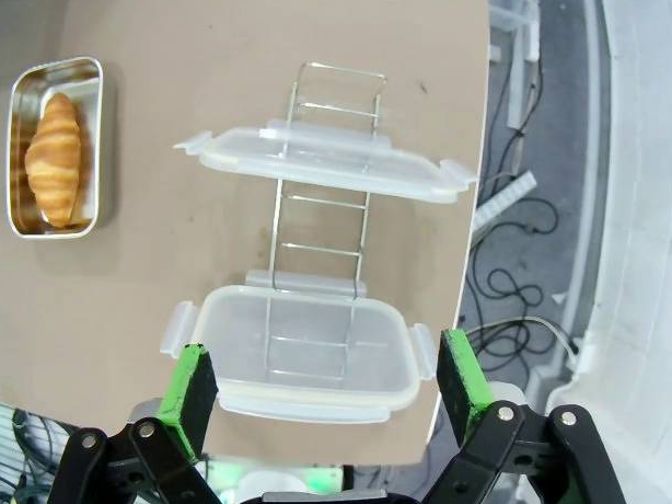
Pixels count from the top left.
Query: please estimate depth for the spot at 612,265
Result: In this image, the depth of the spot at 612,265 is roughly 128.8 cm.
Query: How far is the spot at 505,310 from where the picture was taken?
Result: Along the camera's viewing axis, the spot at 505,310 is 144.8 cm out.
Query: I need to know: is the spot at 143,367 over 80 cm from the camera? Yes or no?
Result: No.
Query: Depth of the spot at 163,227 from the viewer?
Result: Along the camera's viewing axis, the spot at 163,227 is 39.8 cm out.
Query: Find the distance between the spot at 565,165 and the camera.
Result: In this image, the depth of the spot at 565,165 is roughly 135.7 cm.
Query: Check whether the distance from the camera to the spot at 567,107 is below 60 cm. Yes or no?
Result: No.
